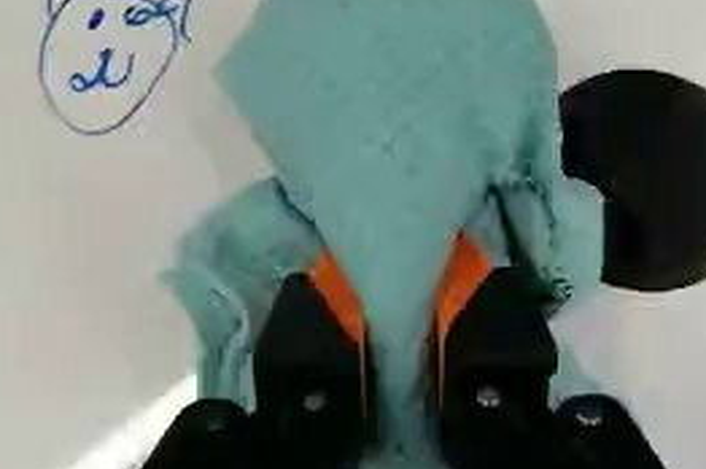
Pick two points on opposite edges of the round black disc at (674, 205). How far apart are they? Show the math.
Actual size ~ 8.7 cm
Endpoints: (630, 72), (699, 279)
Size in pixels = sqrt((699 - 630)**2 + (279 - 72)**2) = 218 px
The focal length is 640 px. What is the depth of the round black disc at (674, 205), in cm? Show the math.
Depth = focal length * actual size / size in pixels = 640 * 8.7 / 218 = 25.5 cm
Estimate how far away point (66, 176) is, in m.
0.298
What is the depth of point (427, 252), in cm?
14.5
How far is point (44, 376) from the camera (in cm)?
27.5
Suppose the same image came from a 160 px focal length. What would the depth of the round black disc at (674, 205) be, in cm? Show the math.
Depth = focal length * actual size / size in pixels = 160 * 8.7 / 218 = 6.4 cm
